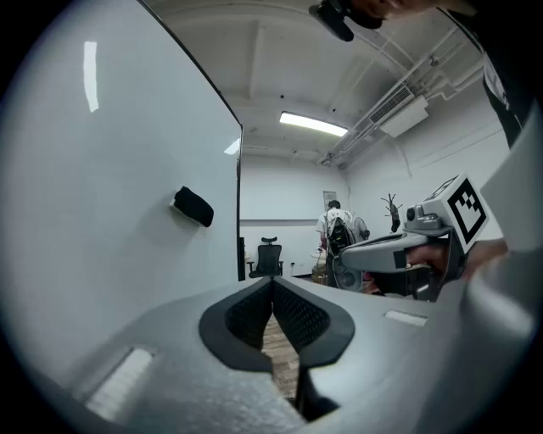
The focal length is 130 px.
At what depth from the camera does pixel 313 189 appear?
10.725ft

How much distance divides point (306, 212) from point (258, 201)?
122.4 cm

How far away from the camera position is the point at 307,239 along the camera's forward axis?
3028 mm

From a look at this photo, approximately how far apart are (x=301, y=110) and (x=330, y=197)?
7.462 feet

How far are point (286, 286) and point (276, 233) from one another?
284.9 centimetres

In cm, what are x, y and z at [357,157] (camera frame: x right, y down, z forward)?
(240.0, -163.6, 299.0)

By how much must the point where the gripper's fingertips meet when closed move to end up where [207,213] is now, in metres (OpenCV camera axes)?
(-0.174, -0.060, 0.203)

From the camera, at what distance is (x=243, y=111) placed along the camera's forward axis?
2043mm

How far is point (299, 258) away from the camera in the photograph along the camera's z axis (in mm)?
2925

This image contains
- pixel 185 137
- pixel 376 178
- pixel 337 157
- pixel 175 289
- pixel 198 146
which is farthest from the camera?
pixel 337 157

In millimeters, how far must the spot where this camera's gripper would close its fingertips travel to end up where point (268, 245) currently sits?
2634

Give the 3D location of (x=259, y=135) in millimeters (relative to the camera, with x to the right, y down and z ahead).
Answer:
(-281, -1886, 2693)

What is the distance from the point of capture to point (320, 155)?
312.4cm

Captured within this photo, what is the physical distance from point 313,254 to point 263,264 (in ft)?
3.253

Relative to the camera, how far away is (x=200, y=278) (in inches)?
12.07

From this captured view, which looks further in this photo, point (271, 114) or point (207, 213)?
point (271, 114)

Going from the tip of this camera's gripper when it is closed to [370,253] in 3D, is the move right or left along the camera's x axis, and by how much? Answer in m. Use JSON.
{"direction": "right", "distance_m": 0.105}

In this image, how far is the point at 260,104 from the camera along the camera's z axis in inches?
75.87

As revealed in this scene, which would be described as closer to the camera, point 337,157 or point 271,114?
point 271,114

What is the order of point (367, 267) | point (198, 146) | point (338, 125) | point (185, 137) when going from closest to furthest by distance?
point (367, 267)
point (185, 137)
point (198, 146)
point (338, 125)

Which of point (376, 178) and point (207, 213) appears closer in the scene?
point (207, 213)

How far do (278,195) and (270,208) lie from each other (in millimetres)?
385

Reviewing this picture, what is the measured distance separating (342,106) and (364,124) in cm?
64.6

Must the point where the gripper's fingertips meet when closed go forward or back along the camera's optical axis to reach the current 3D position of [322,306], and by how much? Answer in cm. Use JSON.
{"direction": "back", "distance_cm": 5.1}

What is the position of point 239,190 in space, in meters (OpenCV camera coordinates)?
(-0.143, -0.116, 0.565)

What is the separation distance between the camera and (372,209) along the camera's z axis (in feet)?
8.915

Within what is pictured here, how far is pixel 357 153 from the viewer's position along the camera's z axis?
2920mm
